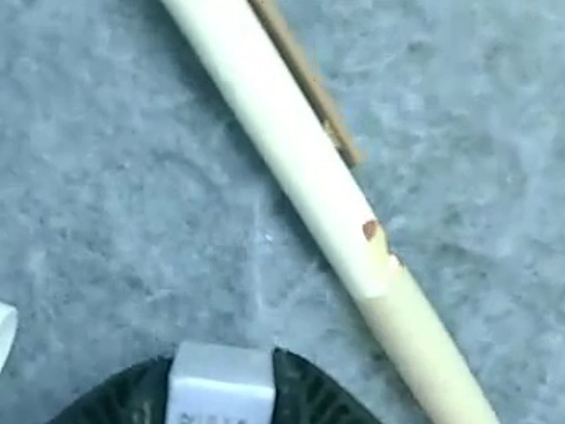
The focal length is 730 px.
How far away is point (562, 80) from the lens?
5.01 inches

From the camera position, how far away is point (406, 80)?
0.417 ft

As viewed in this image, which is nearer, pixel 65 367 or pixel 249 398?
pixel 249 398

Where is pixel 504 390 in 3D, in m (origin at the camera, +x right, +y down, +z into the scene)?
(0.042, 0.034, 0.141)

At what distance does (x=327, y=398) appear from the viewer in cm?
11.2

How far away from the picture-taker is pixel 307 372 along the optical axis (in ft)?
0.39

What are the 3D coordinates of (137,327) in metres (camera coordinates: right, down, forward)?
(-0.028, 0.022, 0.137)

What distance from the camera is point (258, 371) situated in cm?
11.6

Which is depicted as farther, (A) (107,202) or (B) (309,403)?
(A) (107,202)

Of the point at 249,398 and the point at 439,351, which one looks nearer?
the point at 249,398

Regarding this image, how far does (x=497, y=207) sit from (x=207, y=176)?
0.05 metres

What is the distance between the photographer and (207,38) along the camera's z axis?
0.12m

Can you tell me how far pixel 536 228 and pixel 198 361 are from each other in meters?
0.07

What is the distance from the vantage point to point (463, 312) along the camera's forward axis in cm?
13.7

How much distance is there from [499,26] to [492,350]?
59mm

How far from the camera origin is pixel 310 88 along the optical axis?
125mm

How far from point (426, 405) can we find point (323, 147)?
0.172 feet

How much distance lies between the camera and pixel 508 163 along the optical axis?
0.428ft

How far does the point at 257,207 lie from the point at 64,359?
4.8cm

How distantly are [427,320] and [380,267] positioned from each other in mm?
14

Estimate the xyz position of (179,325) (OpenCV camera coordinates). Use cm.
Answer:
(-2.0, 2.2, 13.7)
